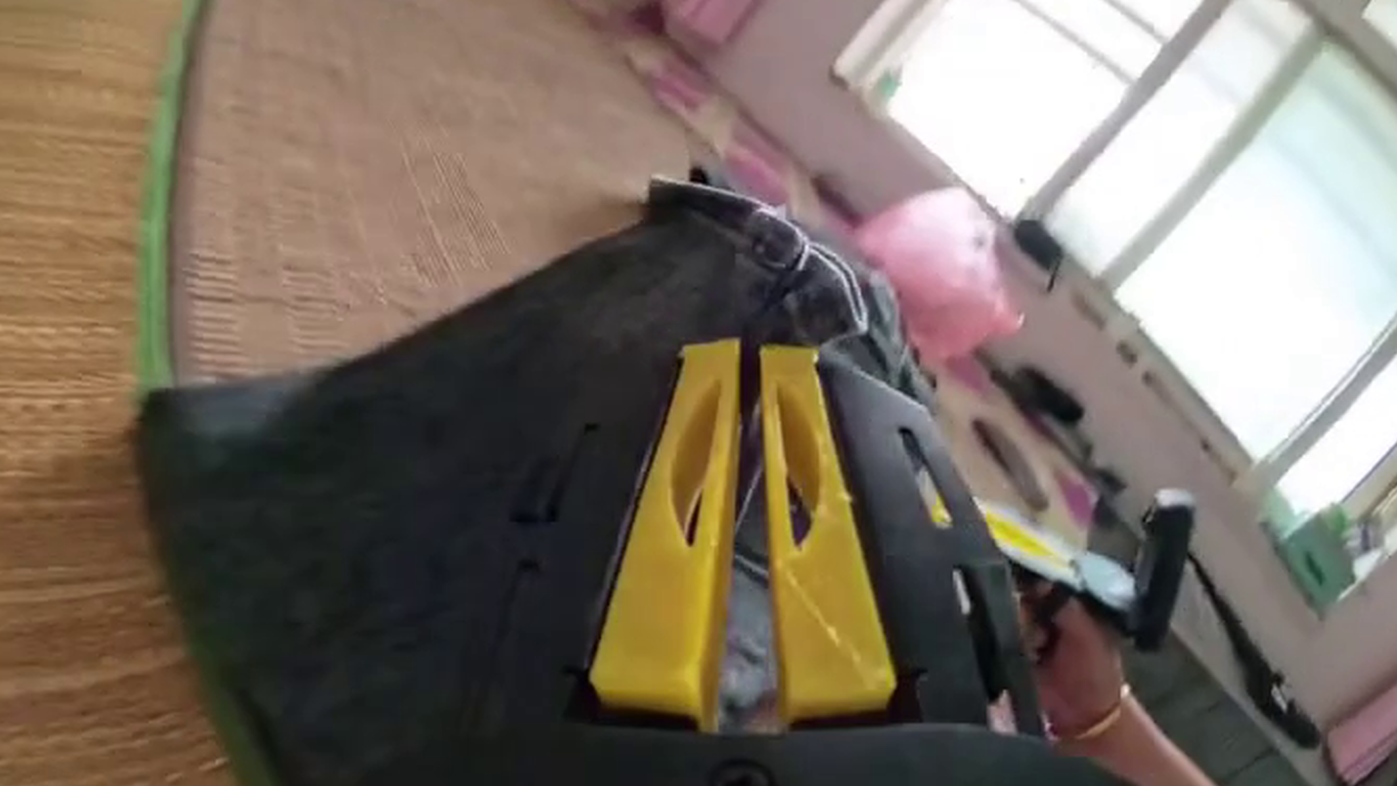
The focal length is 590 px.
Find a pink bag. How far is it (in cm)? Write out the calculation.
Position in the image: (937, 254)
Opposite edges: (907, 199), (980, 345)
Size in pixels = √((980 − 907)² + (345 − 199)²) = 163 px
True size ≈ 36.1 cm
Depth = focal length × true size / size in pixels = 590 × 36.1 / 163 = 130.7 cm
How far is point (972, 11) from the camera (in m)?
1.829
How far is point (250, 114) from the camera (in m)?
0.378
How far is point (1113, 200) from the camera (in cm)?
162.7
